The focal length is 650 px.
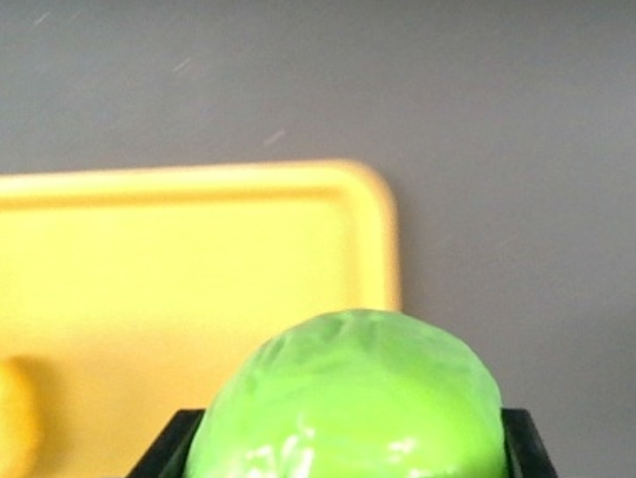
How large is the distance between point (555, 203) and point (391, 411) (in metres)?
0.33

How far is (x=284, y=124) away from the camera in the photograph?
1.444 feet

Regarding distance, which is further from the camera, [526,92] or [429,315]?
[429,315]

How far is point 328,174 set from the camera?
417 mm

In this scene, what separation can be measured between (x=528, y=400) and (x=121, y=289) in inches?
11.57

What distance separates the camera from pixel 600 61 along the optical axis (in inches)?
15.88

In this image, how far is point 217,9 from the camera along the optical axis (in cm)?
43.9

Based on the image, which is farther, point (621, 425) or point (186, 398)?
point (186, 398)

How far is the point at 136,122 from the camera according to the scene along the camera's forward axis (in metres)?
0.46

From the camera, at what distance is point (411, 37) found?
42.1cm

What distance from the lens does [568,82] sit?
0.41 metres

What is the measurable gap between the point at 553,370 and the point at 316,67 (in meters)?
0.26

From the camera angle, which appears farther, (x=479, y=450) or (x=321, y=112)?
(x=321, y=112)

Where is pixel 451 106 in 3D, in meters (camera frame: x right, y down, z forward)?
(0.089, -0.089, 0.421)

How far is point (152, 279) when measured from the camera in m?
0.47

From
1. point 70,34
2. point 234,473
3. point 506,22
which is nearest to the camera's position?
point 234,473

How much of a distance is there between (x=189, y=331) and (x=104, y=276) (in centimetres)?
7.2

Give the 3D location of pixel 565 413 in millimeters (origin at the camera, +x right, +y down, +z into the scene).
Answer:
(170, 120, 433)

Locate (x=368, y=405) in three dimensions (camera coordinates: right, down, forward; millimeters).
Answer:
(10, 33, 128)

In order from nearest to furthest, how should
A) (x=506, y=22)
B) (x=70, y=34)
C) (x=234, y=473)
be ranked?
(x=234, y=473)
(x=506, y=22)
(x=70, y=34)

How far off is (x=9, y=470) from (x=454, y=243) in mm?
336

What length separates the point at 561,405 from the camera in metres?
0.43

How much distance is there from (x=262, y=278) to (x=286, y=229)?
3.8 cm
